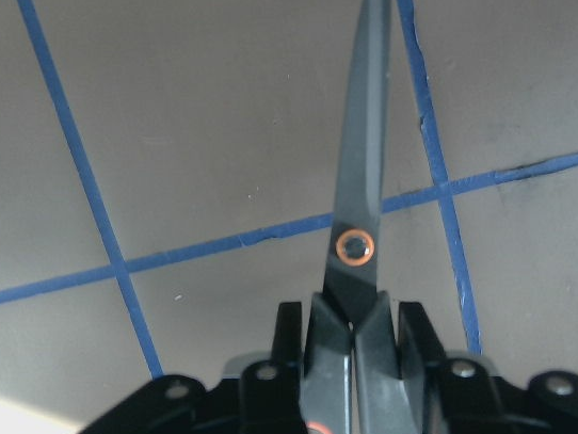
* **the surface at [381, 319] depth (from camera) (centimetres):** 14.3
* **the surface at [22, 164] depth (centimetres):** 35.6
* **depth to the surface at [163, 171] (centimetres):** 35.0
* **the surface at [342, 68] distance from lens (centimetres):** 32.5
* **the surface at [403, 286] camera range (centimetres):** 35.8
